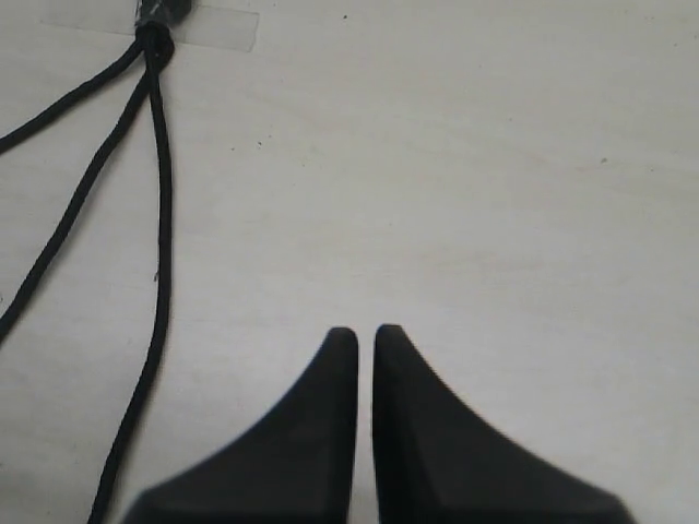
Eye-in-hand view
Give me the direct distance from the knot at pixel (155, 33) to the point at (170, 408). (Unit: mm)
225 mm
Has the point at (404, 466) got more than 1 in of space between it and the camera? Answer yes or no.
yes
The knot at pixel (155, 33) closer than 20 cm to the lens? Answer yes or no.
no
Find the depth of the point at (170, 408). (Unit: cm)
26.9 cm
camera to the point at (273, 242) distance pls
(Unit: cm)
30.0 cm
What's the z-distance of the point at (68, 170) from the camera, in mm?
318 mm
